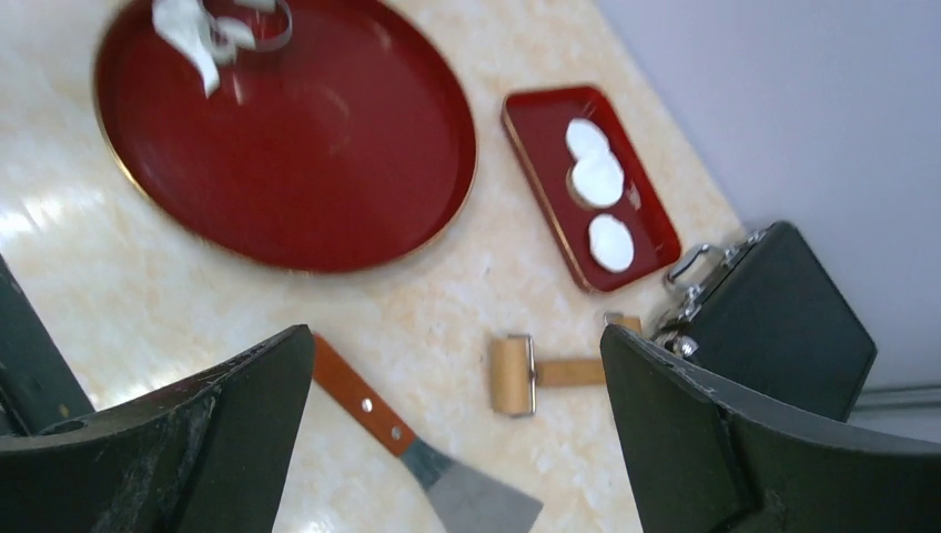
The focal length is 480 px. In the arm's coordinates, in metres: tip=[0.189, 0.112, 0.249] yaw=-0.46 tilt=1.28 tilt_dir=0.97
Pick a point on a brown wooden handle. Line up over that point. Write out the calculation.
Brown wooden handle: pixel (337, 378)
Where the gripper would land: (317, 407)
Offset right in the picture ≈ 0.011 m
Offset up in the picture ≈ 0.021 m
Picture right, in the arm's axes = (cos(yaw), sin(yaw)) = (cos(-0.46), sin(-0.46)) = (0.896, -0.444)
Picture up, in the arm's axes = (-sin(yaw), cos(yaw)) = (0.444, 0.896)
Move = offset right × picture right + offset up × picture up = 0.011 × (0.896, -0.444) + 0.021 × (0.444, 0.896) = (0.019, 0.014) m
New position = tip + move = (0.189, 0.112) + (0.019, 0.014) = (0.208, 0.126) m
Length of the move = √(0.019² + 0.014²) = 0.024 m
Lined up before the move (within 0.02 m)? 0.024 ≥ 0.02, so no
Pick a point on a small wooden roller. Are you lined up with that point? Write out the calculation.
Small wooden roller: pixel (520, 372)
Where the gripper would land: (317, 407)
Offset right in the picture ≈ 0.154 m
Offset up in the picture ≈ 0.033 m
Picture right, in the arm's axes = (cos(yaw), sin(yaw)) = (cos(-0.46), sin(-0.46)) = (0.896, -0.444)
Picture up, in the arm's axes = (-sin(yaw), cos(yaw)) = (0.444, 0.896)
Move = offset right × picture right + offset up × picture up = 0.154 × (0.896, -0.444) + 0.033 × (0.444, 0.896) = (0.153, -0.039) m
New position = tip + move = (0.189, 0.112) + (0.153, -0.039) = (0.342, 0.073) m
Length of the move = √(0.153² + (-0.039)²) = 0.158 m
Lined up (within 0.02 m)? 0.158 ≥ 0.02, so no
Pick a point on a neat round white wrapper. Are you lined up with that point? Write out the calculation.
Neat round white wrapper: pixel (609, 233)
Where the gripper would land: (317, 407)
Offset right in the picture ≈ 0.285 m
Offset up in the picture ≈ 0.197 m
Picture right, in the arm's axes = (cos(yaw), sin(yaw)) = (cos(-0.46), sin(-0.46)) = (0.896, -0.444)
Picture up, in the arm's axes = (-sin(yaw), cos(yaw)) = (0.444, 0.896)
Move = offset right × picture right + offset up × picture up = 0.285 × (0.896, -0.444) + 0.197 × (0.444, 0.896) = (0.343, 0.050) m
New position = tip + move = (0.189, 0.112) + (0.343, 0.050) = (0.532, 0.162) m
Length of the move = √(0.343² + 0.050²) = 0.347 m
Lined up (within 0.02 m)? 0.347 ≥ 0.02, so no
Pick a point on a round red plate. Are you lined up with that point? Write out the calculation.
Round red plate: pixel (309, 166)
Where the gripper would land: (317, 407)
Offset right in the picture ≈ -0.032 m
Offset up in the picture ≈ 0.194 m
Picture right, in the arm's axes = (cos(yaw), sin(yaw)) = (cos(-0.46), sin(-0.46)) = (0.896, -0.444)
Picture up, in the arm's axes = (-sin(yaw), cos(yaw)) = (0.444, 0.896)
Move = offset right × picture right + offset up × picture up = -0.032 × (0.896, -0.444) + 0.194 × (0.444, 0.896) = (0.057, 0.188) m
New position = tip + move = (0.189, 0.112) + (0.057, 0.188) = (0.246, 0.300) m
Length of the move = √(0.057² + 0.188²) = 0.196 m
Lined up (within 0.02 m)? 0.196 ≥ 0.02, so no
